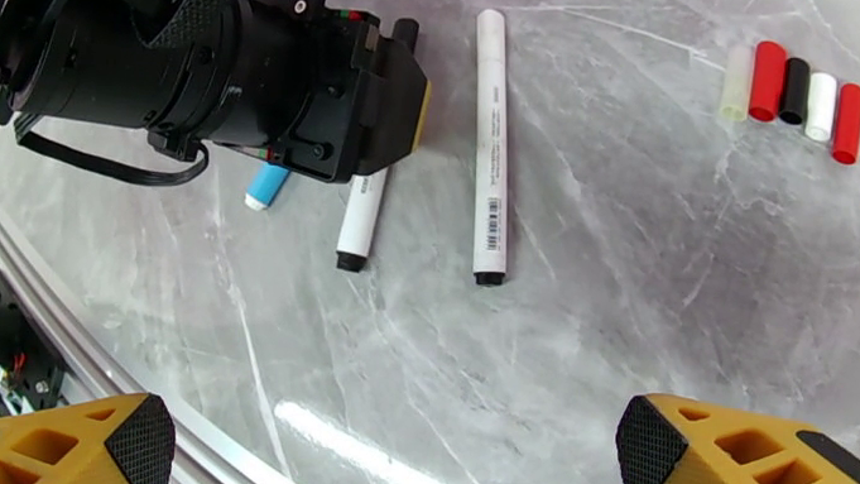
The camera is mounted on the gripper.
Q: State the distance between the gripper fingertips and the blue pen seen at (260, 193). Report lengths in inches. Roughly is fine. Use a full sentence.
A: The blue pen seen at (260, 193) sits 9 in from the gripper's fingertips.
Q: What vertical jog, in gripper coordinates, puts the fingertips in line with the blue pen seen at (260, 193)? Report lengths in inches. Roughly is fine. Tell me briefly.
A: Move the gripper 3 in down.
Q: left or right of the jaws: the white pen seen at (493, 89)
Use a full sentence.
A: With the gripper as reference, the white pen seen at (493, 89) sits to the right.
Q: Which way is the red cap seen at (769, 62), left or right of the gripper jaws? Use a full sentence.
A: Measured against the claw, the red cap seen at (769, 62) lies right.
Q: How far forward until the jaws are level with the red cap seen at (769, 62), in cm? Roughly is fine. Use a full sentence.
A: Projected onto the approach axis, the distance from the fingertips to the red cap seen at (769, 62) comes to 15 cm.
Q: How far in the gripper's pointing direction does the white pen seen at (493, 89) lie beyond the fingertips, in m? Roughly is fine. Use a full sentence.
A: Only counting the approach direction, the white pen seen at (493, 89) is forward of the fingertip plane by 0.20 m.
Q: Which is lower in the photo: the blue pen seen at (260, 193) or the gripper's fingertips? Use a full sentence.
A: The gripper's fingertips are lower in the photo.
